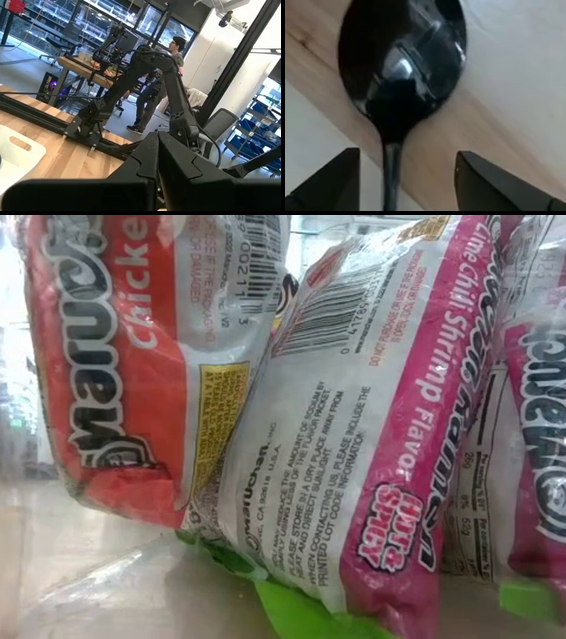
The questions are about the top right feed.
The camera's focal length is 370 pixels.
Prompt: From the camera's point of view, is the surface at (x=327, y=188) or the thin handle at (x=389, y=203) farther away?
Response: thin handle at (x=389, y=203)

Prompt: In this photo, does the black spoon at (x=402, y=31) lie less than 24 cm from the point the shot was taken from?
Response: Yes

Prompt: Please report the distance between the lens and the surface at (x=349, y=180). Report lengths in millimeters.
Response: 82

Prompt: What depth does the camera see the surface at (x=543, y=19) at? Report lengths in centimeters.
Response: 12.0

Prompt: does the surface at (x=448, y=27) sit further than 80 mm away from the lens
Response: Yes

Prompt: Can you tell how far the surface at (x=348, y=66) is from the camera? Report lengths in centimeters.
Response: 11.6

